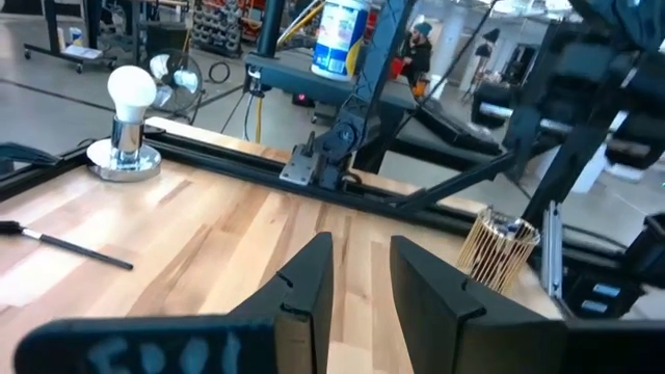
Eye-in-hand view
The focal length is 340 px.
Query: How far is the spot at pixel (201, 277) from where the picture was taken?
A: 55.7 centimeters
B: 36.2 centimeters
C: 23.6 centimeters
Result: B: 36.2 centimeters
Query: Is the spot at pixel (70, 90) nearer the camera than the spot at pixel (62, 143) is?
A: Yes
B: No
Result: B: No
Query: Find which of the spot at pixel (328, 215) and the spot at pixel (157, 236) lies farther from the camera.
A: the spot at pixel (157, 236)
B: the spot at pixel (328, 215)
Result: B: the spot at pixel (328, 215)
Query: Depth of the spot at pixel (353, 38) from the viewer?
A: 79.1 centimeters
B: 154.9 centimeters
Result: A: 79.1 centimeters
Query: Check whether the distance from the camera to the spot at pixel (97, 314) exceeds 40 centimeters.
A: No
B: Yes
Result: A: No
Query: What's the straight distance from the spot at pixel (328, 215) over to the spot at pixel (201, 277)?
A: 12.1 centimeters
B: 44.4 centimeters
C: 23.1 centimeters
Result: C: 23.1 centimeters
